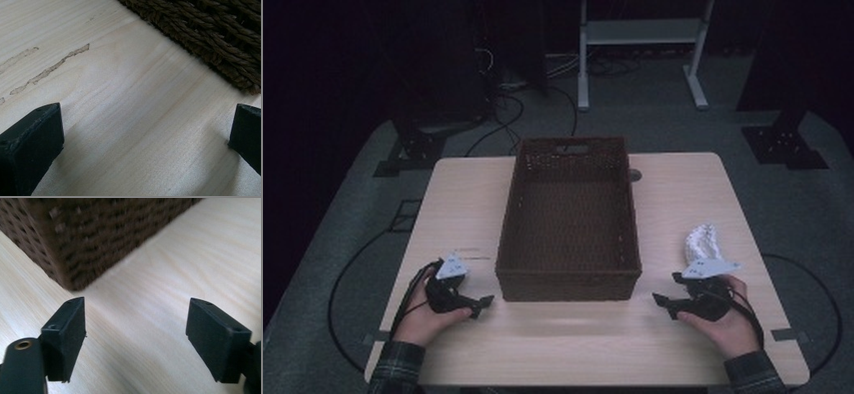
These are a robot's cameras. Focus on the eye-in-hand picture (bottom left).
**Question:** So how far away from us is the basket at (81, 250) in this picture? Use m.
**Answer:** 0.129

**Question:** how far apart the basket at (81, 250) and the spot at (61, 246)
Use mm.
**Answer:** 17

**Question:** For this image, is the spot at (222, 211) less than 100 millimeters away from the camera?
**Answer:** no

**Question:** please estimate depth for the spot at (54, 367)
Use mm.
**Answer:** 67

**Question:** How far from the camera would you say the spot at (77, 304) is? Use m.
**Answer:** 0.089

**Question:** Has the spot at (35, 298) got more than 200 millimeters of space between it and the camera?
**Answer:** no

